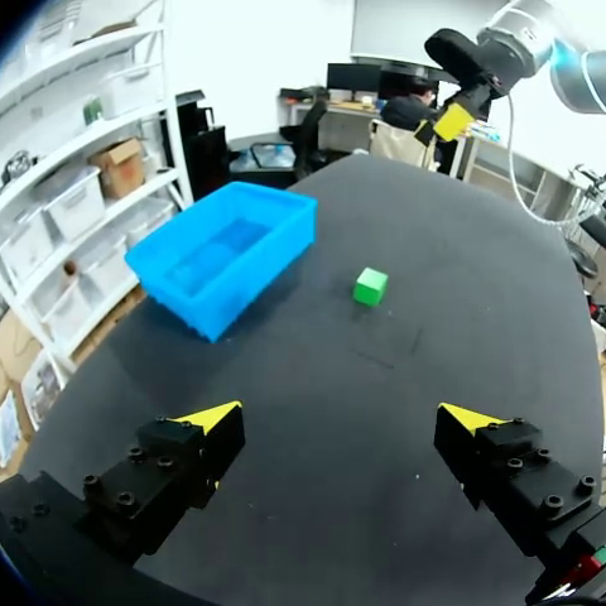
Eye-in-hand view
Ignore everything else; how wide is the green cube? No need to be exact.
4 cm.
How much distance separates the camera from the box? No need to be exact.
31 cm.
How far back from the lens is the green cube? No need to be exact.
30 cm.
